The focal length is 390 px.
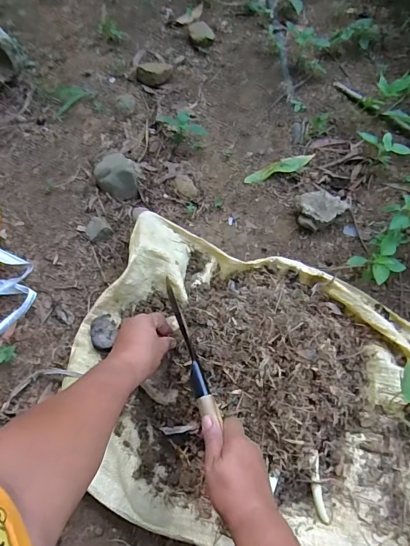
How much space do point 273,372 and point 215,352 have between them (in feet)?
0.276

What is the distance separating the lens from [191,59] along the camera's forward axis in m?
1.019

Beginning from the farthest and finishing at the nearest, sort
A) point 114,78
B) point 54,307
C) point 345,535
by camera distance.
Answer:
point 114,78
point 54,307
point 345,535

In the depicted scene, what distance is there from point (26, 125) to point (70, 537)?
80.6cm

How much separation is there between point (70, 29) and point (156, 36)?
0.766 feet

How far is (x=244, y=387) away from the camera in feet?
1.743

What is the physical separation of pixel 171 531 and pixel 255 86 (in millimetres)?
916

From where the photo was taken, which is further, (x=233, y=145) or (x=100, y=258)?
(x=233, y=145)

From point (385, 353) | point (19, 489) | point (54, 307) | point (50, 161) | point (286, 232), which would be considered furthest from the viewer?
point (50, 161)

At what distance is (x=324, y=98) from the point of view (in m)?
0.905

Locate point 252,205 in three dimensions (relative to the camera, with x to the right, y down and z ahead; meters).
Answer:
(0.095, -0.134, 0.786)

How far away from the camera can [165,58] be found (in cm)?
102.2

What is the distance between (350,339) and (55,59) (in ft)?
3.208

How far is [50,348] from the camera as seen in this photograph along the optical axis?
25.51 inches

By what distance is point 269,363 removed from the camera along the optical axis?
0.520 m

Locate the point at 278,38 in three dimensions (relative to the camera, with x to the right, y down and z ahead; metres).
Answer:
(0.186, -0.595, 1.000)

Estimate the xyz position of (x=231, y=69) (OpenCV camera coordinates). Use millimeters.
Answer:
(68, -512, 992)

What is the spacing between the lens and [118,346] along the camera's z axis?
0.477 m

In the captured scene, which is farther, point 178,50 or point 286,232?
point 178,50

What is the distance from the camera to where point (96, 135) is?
2.928 ft

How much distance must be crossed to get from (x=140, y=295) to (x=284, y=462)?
345 mm

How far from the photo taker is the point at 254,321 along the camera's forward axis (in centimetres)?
56.8

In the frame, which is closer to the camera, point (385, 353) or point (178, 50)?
point (385, 353)
